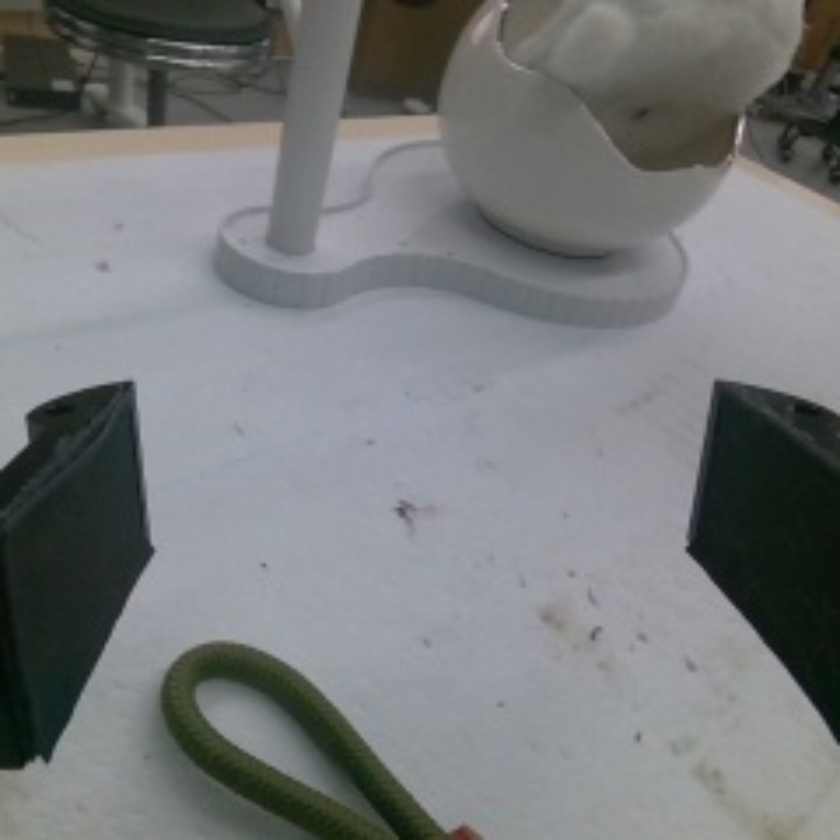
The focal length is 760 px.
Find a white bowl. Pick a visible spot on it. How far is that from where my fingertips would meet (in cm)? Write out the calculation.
Where the fingertips would meet: at (418, 470), depth ≈ 11.4 cm
White bowl: at (568, 197), depth ≈ 32.0 cm
Ahead = object depth - fingertip depth = 32.0 - 11.4 = 20.6 cm
Right of the fingertips ≈ 8.1 cm
Down from the fingertips ≈ -10.1 cm
Distance = √(ahead² + right² + down²) = √(20.6² + 8.1² + (-10.1)²) = 24.3 cm
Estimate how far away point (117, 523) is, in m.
0.095
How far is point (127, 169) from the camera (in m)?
0.364
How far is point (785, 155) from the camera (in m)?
3.306
